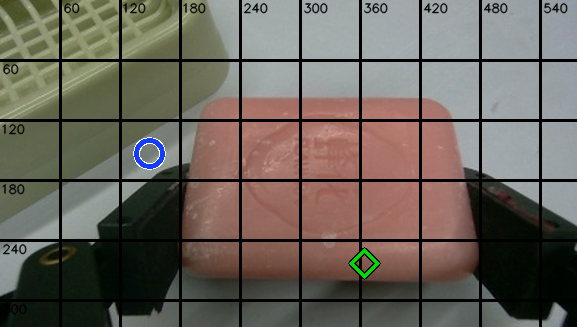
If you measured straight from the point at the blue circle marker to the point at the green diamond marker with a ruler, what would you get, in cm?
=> 8.9 cm
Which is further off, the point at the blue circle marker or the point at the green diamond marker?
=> the point at the blue circle marker
